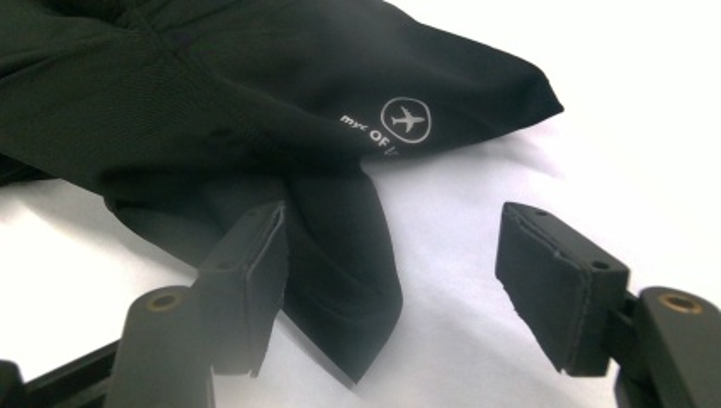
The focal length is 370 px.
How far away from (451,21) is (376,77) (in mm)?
109

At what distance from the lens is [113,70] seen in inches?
6.45

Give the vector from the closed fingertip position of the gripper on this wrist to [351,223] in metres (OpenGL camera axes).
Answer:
(-0.012, -0.001, -0.026)

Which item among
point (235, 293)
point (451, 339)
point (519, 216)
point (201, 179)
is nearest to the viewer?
point (235, 293)

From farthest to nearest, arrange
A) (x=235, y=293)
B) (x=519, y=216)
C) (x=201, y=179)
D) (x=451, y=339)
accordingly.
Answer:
1. (x=201, y=179)
2. (x=451, y=339)
3. (x=519, y=216)
4. (x=235, y=293)

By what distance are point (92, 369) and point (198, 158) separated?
0.344 ft

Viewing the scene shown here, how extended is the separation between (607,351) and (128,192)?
0.16 metres

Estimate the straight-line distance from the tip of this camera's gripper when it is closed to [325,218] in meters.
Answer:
0.04

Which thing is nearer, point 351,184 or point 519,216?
point 519,216

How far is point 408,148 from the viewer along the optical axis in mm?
166

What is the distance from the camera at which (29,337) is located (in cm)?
13.3

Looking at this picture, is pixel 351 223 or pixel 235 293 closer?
pixel 235 293

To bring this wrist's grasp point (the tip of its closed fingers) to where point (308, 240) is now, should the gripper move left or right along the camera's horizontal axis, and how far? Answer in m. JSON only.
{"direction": "left", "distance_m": 0.028}

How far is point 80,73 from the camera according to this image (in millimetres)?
163

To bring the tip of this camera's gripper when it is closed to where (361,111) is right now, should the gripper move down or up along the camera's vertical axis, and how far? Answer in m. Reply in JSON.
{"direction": "up", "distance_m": 0.048}

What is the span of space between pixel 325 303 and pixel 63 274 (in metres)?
0.11

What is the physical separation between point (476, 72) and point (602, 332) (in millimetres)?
134

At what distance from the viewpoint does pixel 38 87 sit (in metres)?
0.16

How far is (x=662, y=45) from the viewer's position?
0.708 feet

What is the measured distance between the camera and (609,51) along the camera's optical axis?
21.5 cm

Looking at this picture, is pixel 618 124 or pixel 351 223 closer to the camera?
pixel 351 223

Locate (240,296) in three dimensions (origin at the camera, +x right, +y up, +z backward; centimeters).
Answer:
(-2.1, -1.7, -6.6)

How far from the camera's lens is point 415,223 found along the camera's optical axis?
0.15m

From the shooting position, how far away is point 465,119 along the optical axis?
170 millimetres

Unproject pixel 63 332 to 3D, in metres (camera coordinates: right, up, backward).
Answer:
(-0.108, -0.047, -0.134)

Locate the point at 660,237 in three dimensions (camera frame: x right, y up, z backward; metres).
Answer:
(0.118, -0.013, -0.144)

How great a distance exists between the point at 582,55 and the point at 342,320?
21.0cm
